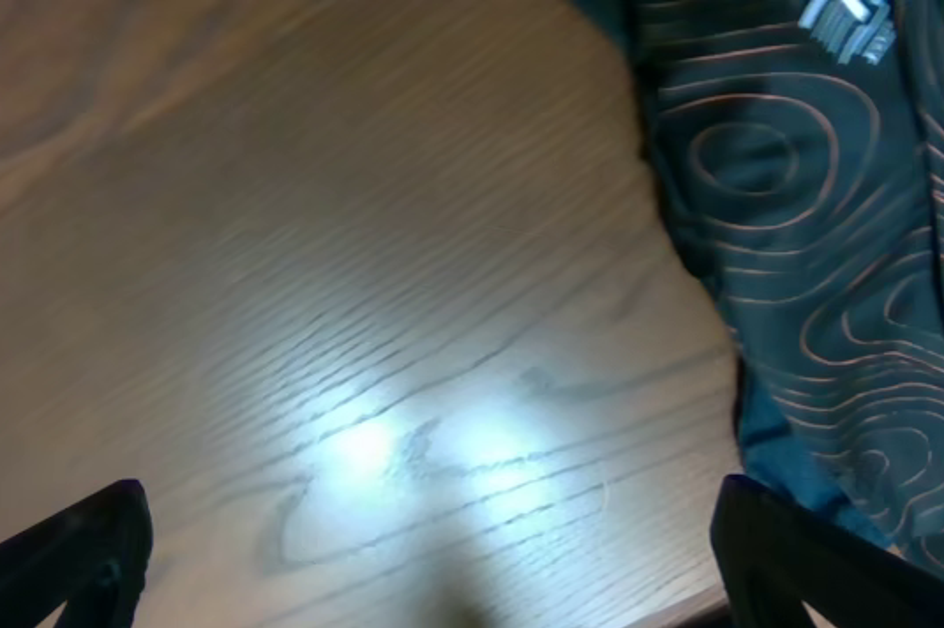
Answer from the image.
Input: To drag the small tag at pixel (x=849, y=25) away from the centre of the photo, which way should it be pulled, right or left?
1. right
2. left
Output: 1
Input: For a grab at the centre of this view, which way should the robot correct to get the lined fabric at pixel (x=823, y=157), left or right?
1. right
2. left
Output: 1
